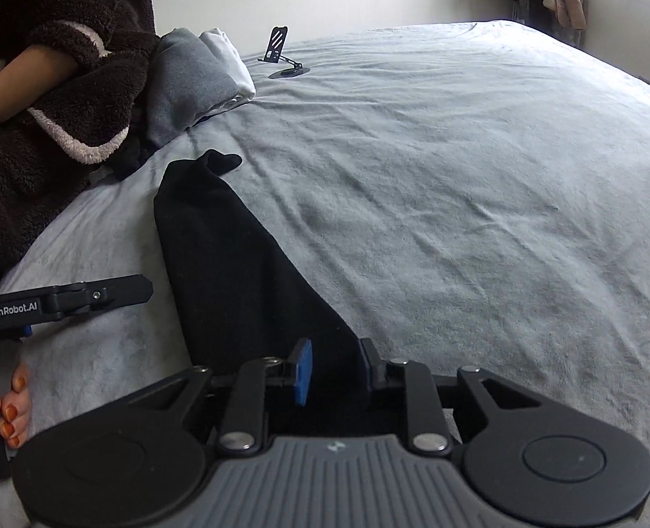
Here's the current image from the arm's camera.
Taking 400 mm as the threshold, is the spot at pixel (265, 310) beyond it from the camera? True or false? false
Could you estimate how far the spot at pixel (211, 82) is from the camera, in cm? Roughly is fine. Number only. 43
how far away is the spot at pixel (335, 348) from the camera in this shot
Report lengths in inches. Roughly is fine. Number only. 6
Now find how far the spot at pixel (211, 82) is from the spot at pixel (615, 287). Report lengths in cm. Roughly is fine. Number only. 54
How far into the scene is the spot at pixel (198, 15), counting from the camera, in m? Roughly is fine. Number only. 1.08
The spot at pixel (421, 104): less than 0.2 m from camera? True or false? false
